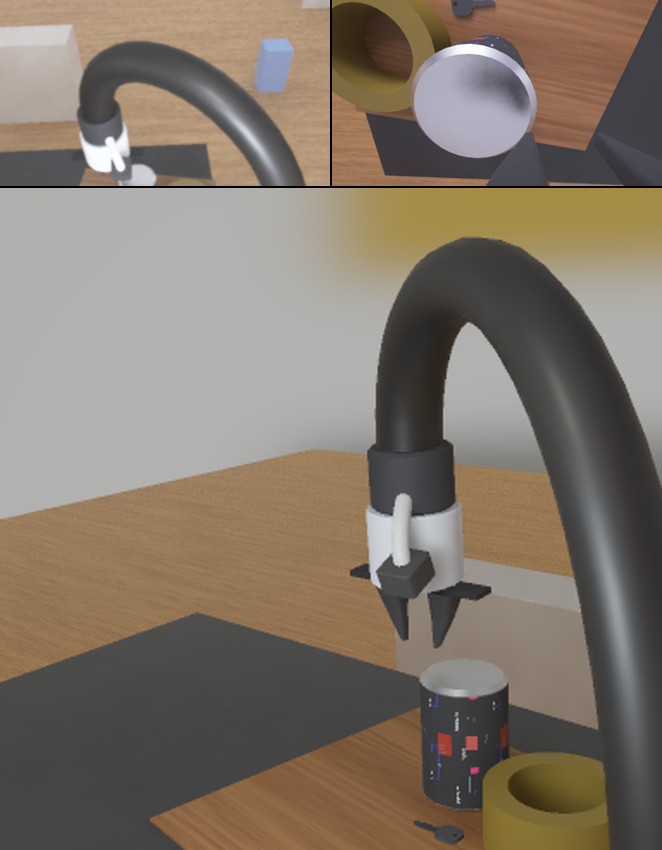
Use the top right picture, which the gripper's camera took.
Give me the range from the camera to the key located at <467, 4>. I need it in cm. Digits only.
17.5

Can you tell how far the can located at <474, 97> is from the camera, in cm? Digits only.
9.4

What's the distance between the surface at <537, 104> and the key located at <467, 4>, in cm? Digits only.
13.7

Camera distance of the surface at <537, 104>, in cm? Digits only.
21.3

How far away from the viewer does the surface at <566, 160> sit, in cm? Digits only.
24.6

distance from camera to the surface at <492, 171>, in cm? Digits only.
26.1

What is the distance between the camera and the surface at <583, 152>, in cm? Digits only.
23.9

